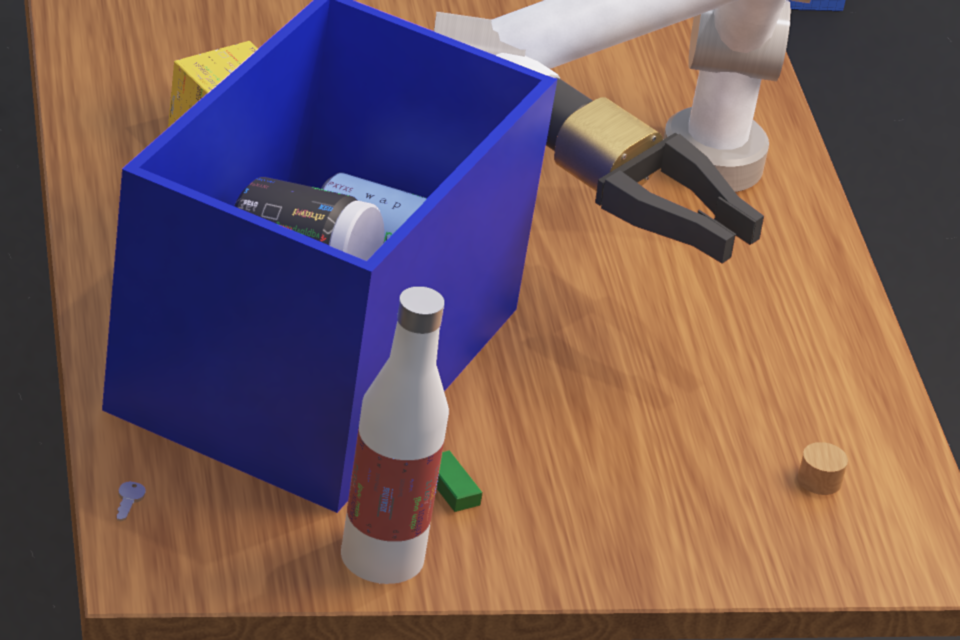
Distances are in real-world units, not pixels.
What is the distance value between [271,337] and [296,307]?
38mm

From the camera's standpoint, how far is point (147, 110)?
277.0cm

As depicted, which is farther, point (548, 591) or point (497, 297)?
point (497, 297)

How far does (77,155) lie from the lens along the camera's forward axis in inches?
106.49

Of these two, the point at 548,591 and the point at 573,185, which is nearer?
the point at 548,591

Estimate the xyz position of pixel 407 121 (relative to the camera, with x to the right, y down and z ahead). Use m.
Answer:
(-0.056, -0.154, 2.561)

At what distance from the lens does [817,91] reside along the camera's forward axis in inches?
161.33

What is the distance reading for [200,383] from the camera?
2.390 m

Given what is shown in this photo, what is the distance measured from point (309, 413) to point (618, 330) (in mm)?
352

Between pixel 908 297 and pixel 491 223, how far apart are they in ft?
4.561

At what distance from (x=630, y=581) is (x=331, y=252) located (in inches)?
13.10

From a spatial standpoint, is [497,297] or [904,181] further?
[904,181]

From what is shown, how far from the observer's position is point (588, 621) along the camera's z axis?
2352 millimetres

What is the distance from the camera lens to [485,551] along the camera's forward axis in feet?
7.816

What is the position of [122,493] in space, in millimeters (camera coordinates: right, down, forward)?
(-257, 125, 2374)

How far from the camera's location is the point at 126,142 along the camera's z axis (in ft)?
8.953

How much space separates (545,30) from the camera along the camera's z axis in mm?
2592
